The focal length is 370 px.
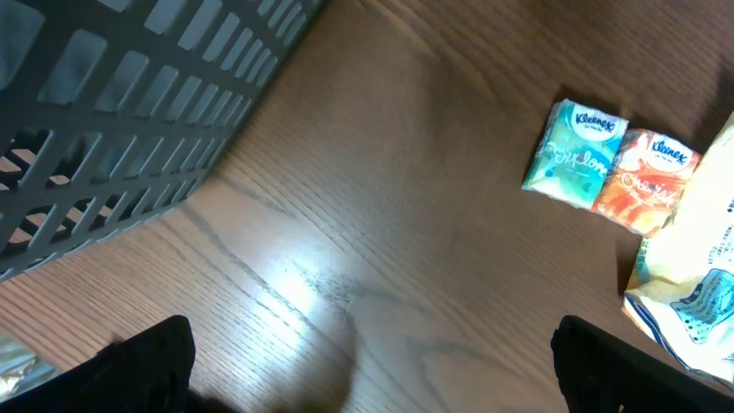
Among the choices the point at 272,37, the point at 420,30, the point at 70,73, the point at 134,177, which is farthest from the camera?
the point at 420,30

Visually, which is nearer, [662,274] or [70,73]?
[70,73]

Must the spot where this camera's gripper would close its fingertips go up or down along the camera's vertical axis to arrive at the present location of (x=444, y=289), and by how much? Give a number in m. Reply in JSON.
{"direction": "down", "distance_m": 0.039}

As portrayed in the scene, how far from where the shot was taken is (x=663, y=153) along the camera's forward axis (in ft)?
0.917

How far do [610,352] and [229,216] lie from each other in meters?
0.310

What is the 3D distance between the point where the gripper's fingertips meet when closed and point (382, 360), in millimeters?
269

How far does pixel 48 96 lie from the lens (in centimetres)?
12.2

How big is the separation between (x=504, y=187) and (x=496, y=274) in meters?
0.077

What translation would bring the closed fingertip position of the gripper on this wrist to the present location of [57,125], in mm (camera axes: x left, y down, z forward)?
(110, -63, 36)

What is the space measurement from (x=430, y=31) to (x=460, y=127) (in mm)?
83

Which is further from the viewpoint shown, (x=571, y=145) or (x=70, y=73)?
(x=571, y=145)

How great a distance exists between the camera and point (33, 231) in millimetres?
160

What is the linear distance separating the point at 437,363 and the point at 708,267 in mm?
225

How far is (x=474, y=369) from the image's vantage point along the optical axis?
0.339m

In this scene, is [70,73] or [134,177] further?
[134,177]

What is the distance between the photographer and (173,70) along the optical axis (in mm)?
173

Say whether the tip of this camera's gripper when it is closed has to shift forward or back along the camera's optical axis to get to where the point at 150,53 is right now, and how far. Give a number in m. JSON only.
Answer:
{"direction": "forward", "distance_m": 0.056}

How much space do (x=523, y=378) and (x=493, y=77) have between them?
268mm

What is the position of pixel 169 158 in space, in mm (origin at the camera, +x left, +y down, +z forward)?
(124, -30, 230)

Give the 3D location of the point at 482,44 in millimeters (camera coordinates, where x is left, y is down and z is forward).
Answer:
(-93, -135, 306)

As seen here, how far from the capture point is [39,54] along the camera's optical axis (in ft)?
0.356

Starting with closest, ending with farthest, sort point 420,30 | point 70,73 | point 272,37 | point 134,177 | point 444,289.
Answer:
point 70,73 → point 134,177 → point 272,37 → point 420,30 → point 444,289

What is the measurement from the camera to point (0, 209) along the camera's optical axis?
133mm

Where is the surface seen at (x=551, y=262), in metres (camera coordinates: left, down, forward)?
(-0.159, 0.048, 0.324)

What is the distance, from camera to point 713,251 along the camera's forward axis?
0.277 m

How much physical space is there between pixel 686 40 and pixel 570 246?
0.189m

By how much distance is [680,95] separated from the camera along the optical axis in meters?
0.303
